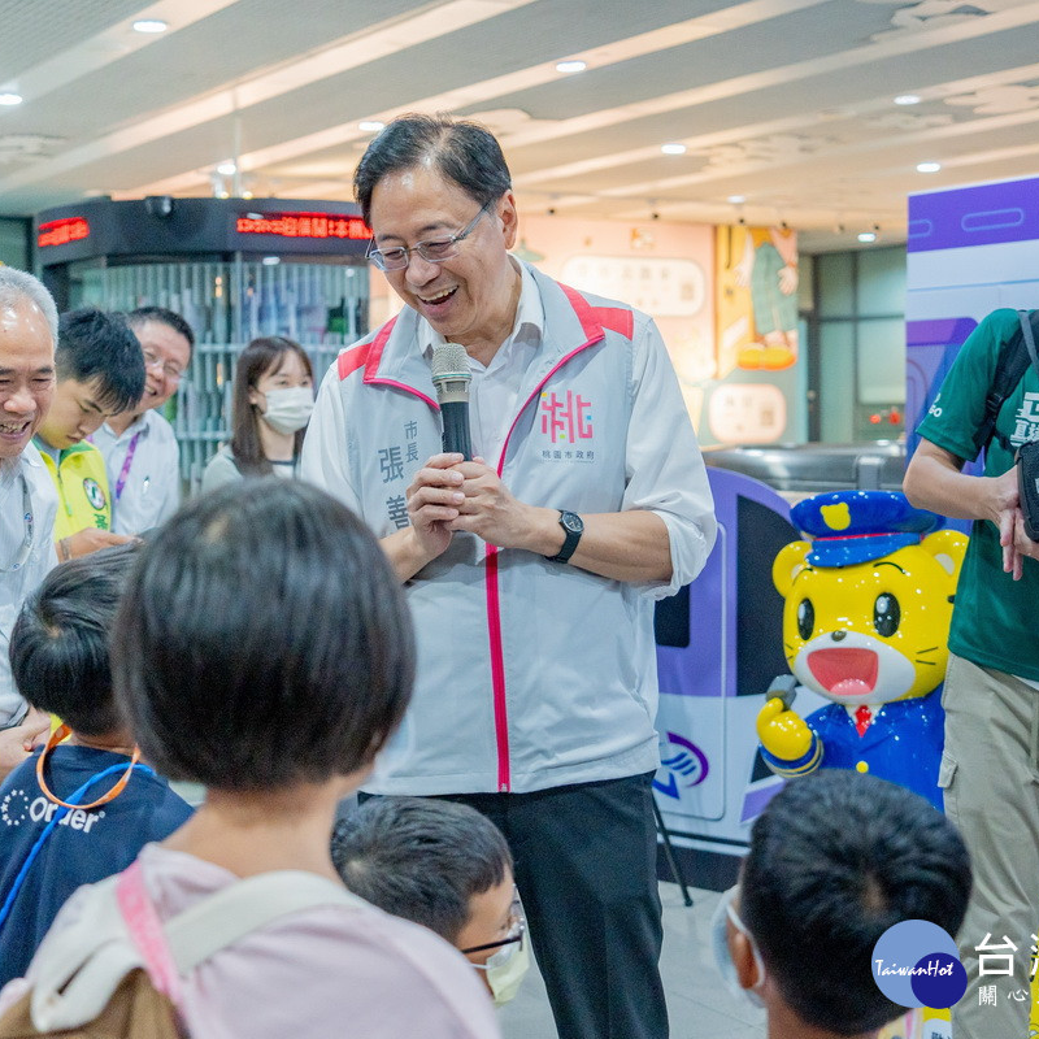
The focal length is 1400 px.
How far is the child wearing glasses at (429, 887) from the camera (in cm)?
168.3
